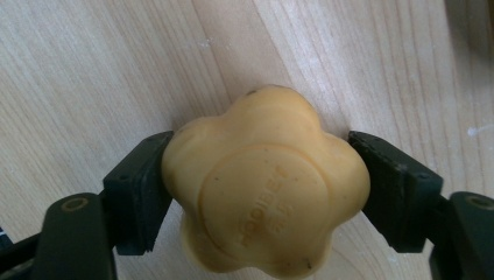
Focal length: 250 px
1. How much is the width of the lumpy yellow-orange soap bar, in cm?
5.3 centimetres
